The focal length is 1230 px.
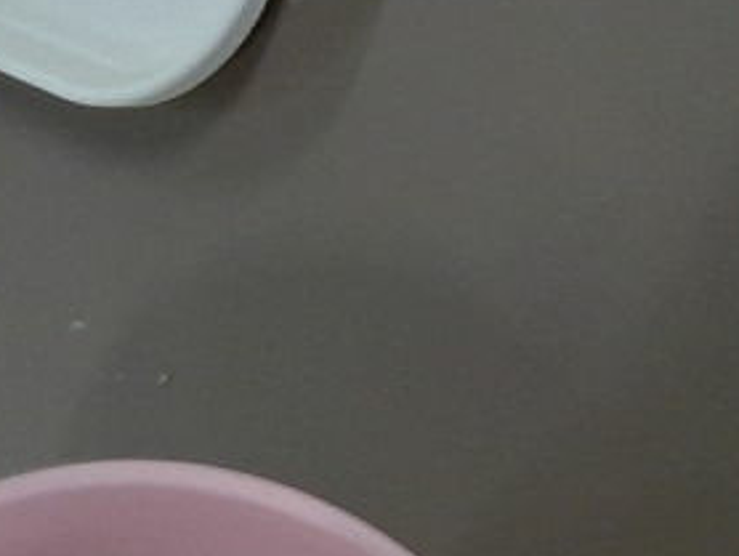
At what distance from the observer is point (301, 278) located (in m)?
0.232

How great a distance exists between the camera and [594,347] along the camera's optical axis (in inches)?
7.95

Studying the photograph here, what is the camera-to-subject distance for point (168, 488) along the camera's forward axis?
0.177 meters

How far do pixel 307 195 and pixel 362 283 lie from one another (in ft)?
0.067

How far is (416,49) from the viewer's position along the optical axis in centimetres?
22.2

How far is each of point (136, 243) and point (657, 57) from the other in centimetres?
11.1

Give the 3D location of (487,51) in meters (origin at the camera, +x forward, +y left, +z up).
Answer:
(0.215, -0.021, 0.039)

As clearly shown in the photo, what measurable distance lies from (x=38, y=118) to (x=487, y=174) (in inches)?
4.09

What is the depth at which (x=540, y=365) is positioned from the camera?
8.12 inches

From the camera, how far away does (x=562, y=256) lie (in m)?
0.206

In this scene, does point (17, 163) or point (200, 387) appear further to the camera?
point (17, 163)

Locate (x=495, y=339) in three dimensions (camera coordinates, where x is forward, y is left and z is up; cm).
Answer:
(21.1, -2.2, -1.1)

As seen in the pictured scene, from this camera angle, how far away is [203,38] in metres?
0.233

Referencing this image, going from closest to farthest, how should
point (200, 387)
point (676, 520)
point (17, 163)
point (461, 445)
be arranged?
point (676, 520)
point (461, 445)
point (200, 387)
point (17, 163)

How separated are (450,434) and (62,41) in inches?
4.60

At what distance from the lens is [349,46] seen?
230 millimetres

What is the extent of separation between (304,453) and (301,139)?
5.8 cm

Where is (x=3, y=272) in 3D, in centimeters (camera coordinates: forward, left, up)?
(26.9, 7.6, 0.1)

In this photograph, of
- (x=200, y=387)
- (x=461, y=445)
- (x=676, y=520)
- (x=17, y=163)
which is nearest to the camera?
(x=676, y=520)

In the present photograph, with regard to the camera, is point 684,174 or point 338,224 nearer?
point 684,174

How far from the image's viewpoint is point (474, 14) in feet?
0.712

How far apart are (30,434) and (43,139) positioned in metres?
0.061
